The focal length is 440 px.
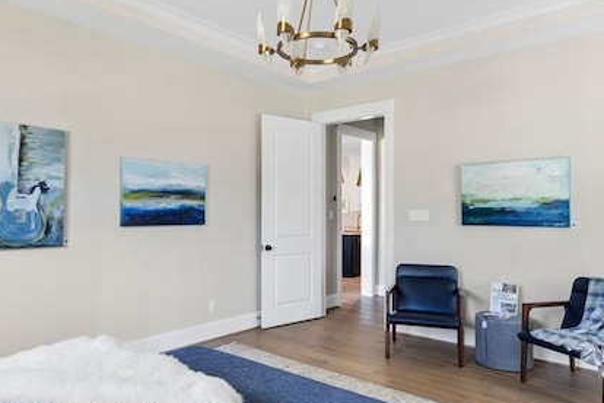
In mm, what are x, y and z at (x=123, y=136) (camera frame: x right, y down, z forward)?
(-1547, -553, 3791)

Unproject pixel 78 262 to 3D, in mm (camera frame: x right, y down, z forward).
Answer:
(-1800, 489, 3431)

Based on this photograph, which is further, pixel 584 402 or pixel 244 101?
pixel 244 101

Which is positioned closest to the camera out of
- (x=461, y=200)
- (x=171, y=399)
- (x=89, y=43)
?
(x=171, y=399)

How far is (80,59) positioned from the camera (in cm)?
353

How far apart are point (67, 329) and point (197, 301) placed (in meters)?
1.27

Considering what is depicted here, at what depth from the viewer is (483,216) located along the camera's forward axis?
425 cm

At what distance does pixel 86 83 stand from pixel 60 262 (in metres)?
1.44

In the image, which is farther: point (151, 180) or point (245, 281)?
point (245, 281)

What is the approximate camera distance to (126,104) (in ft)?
12.6

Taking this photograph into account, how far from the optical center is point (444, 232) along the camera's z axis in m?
4.53

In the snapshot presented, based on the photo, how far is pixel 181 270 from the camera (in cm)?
420

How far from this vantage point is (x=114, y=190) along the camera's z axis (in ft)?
12.1

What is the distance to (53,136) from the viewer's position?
3.29 meters

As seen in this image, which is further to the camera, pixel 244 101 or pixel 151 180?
pixel 244 101

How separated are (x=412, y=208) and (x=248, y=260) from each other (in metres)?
1.85

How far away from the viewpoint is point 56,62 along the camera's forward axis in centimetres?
338

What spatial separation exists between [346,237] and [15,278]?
6.79 metres

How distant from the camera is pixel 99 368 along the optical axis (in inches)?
67.2

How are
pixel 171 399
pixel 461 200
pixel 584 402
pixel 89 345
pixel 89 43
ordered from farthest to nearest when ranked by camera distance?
pixel 461 200 → pixel 89 43 → pixel 584 402 → pixel 89 345 → pixel 171 399

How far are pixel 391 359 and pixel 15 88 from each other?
12.0 ft

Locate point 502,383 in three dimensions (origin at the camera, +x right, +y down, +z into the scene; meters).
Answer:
(1.50, 1.37, 3.34)

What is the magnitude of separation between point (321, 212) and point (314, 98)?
4.62ft
